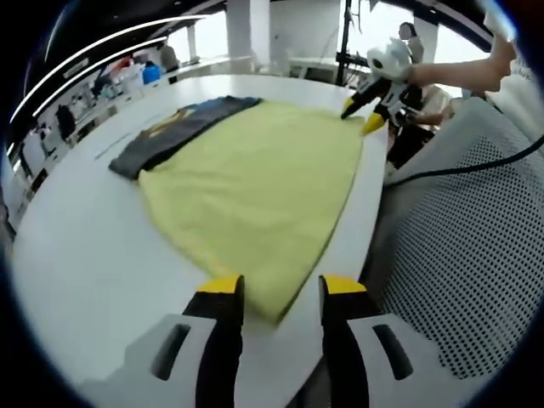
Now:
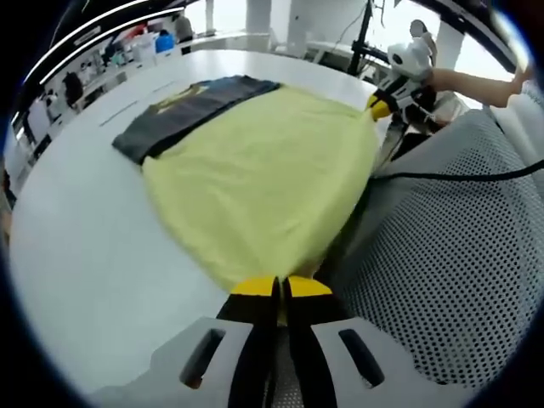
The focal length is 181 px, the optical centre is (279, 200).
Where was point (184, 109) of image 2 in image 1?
[173, 130]
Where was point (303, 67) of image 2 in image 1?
[284, 83]
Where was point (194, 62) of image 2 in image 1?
[181, 90]
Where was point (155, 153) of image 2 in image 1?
moved
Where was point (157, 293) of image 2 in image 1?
hidden
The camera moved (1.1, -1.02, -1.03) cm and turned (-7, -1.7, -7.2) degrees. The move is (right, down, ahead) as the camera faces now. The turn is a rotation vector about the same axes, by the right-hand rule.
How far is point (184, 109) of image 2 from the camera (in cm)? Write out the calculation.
Match in image 1: (173, 130)
Lens distortion: too large to triangulate
Estimated depth ≈ 27.0 cm
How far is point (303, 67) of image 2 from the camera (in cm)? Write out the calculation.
Match in image 1: (284, 83)
Lens distortion: too large to triangulate
Estimated depth ≈ 48.9 cm
